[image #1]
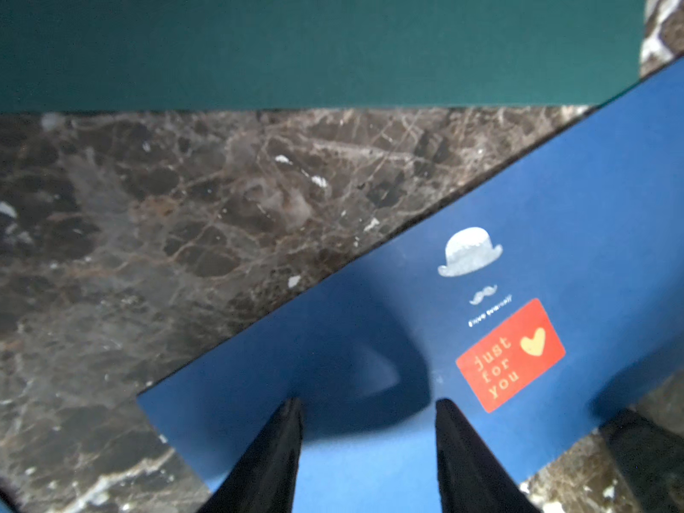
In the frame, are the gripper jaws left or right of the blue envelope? Left.
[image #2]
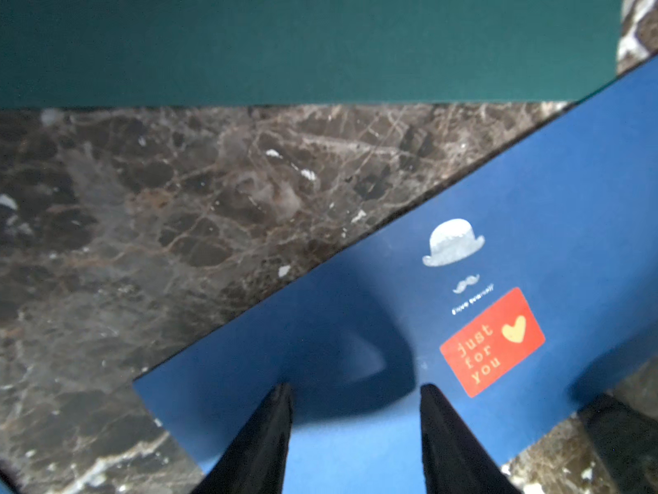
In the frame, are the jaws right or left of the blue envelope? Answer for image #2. Left.
